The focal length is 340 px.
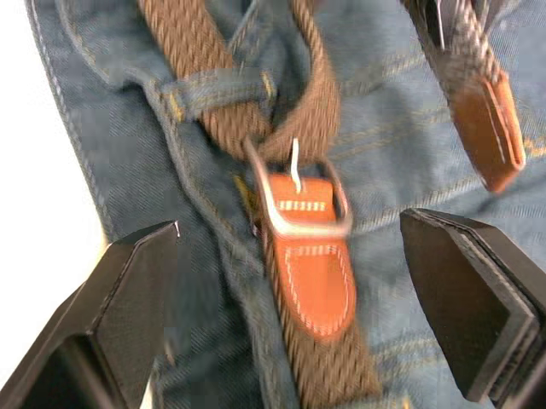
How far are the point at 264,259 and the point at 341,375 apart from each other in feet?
0.141

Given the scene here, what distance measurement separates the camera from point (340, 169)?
14.2cm

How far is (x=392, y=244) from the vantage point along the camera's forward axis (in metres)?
0.134

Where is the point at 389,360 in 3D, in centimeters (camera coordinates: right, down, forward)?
(4.0, 5.6, 11.6)

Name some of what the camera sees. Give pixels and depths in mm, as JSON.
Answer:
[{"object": "buckle", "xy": [307, 228], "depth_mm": 113}]

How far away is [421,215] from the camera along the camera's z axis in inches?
3.62

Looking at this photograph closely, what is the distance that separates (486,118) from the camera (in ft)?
0.347

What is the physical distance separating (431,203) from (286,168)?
0.069m

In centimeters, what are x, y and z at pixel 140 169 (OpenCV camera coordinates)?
(-5.0, -1.2, 12.7)

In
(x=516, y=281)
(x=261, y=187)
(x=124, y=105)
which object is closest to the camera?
(x=516, y=281)

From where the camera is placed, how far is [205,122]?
0.414ft

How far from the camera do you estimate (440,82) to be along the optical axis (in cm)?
12.2

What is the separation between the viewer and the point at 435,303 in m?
0.082

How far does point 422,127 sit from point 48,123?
165 millimetres

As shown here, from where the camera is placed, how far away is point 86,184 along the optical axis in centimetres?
12.8

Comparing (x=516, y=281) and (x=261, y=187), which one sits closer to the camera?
(x=516, y=281)

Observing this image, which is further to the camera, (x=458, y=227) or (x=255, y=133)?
(x=255, y=133)

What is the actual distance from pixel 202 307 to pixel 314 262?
1.60 inches
